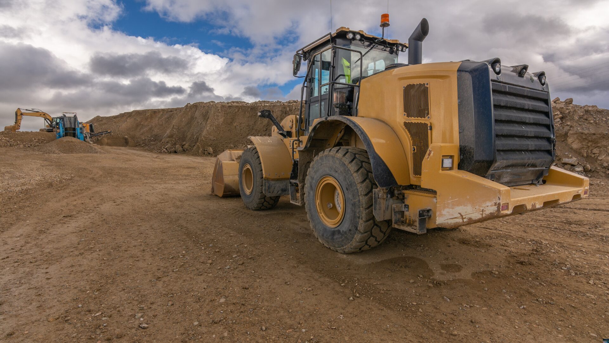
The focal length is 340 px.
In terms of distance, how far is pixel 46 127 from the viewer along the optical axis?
2881 cm

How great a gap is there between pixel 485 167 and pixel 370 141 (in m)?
1.15

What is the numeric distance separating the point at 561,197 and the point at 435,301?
1854 mm

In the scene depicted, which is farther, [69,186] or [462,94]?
[69,186]

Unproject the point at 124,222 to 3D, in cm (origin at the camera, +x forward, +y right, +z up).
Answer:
(600, -314, -88)

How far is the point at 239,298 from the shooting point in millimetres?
3176

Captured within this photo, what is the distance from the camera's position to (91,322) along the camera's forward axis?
2756 millimetres

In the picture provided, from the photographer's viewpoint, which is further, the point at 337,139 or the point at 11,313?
the point at 337,139

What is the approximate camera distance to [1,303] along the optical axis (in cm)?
311

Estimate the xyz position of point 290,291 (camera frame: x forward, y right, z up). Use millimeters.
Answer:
(3320, -133, -1157)

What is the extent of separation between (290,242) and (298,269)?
0.98 meters

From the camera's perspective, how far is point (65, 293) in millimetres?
3264

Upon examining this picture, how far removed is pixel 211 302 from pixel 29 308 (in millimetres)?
1575

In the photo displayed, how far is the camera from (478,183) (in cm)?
304

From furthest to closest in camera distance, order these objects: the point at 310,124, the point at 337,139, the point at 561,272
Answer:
the point at 310,124 > the point at 337,139 > the point at 561,272

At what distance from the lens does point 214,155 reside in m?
24.2

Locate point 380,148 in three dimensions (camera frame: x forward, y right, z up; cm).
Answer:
(366, 81, 24)

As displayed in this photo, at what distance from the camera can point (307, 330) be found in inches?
105

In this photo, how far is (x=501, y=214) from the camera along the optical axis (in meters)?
3.02

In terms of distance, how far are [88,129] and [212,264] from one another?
3318 cm

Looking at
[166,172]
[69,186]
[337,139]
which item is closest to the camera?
[337,139]

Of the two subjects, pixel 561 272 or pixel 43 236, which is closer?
pixel 561 272

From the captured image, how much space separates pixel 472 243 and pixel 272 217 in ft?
11.0
